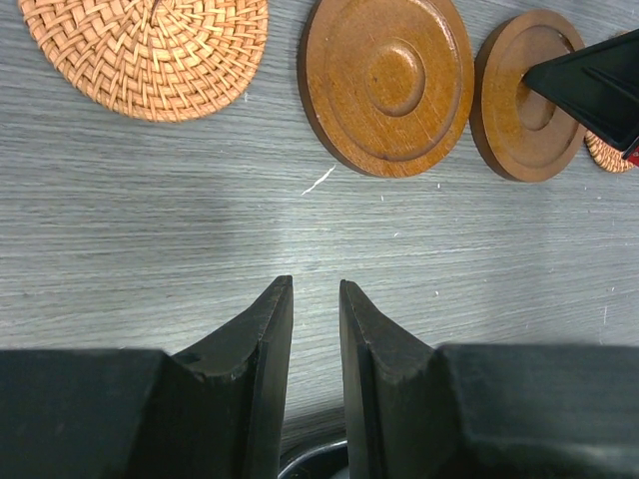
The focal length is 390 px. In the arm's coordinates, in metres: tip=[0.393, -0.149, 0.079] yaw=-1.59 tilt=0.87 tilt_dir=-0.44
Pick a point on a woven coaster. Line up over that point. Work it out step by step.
Woven coaster: at (163, 60)
Going straight down, the gripper lands at: (263, 262)
Gap right in the image ≈ -0.048 m
Gap up in the image ≈ 0.092 m
Image right, in the arm's axes = (cos(yaw), sin(yaw)) = (cos(-1.59), sin(-1.59)) = (-0.019, -1.000)
Image up, in the arm's axes = (-sin(yaw), cos(yaw)) = (1.000, -0.019)
Move = gap right × image right + gap up × image up = -0.048 × (-0.019, -1.000) + 0.092 × (1.000, -0.019) = (0.093, 0.046) m
Goal = tip + move = (0.393, -0.149) + (0.093, 0.046) = (0.486, -0.103) m
Distance to move = √(0.093² + 0.046²) = 0.104 m
Already lined up (within 0.02 m)? 0.104 ≥ 0.02, so no
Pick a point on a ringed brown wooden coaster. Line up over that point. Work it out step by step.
Ringed brown wooden coaster: at (386, 75)
Going straight down, the gripper lands at: (263, 262)
Gap right in the image ≈ 0.065 m
Gap up in the image ≈ 0.100 m
Image right, in the arm's axes = (cos(yaw), sin(yaw)) = (cos(-1.59), sin(-1.59)) = (-0.019, -1.000)
Image up, in the arm's axes = (-sin(yaw), cos(yaw)) = (1.000, -0.019)
Move = gap right × image right + gap up × image up = 0.065 × (-0.019, -1.000) + 0.100 × (1.000, -0.019) = (0.099, -0.067) m
Goal = tip + move = (0.393, -0.149) + (0.099, -0.067) = (0.492, -0.216) m
Distance to move = √(0.099² + (-0.067)²) = 0.120 m
Already lined up (within 0.02 m)? 0.120 ≥ 0.02, so no
